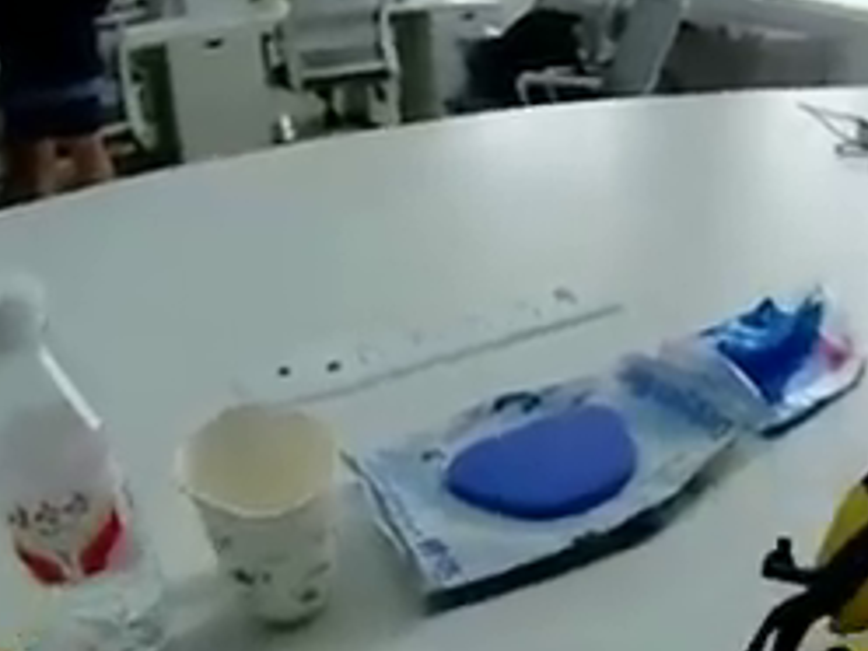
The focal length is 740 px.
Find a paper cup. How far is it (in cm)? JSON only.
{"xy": [253, 467], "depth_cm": 32.1}
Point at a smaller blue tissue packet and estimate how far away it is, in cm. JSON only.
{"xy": [544, 481], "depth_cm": 37.3}
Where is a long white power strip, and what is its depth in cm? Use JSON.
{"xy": [323, 369], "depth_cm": 50.0}
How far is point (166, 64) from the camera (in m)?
2.790
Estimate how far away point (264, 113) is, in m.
3.042
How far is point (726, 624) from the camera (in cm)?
29.7
